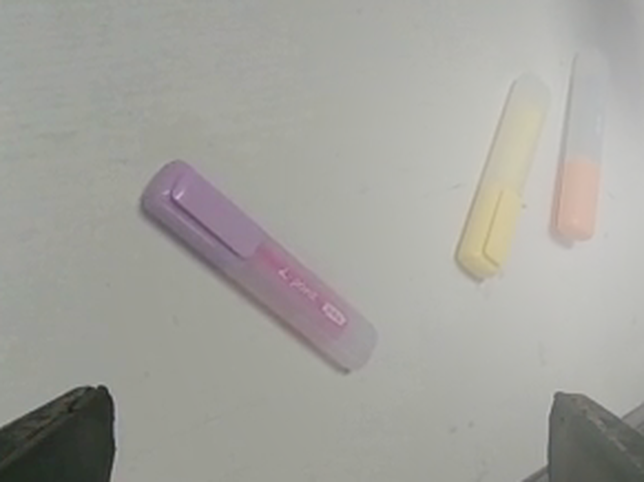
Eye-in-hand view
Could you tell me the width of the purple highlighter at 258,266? 23 mm
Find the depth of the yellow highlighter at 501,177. 442 mm
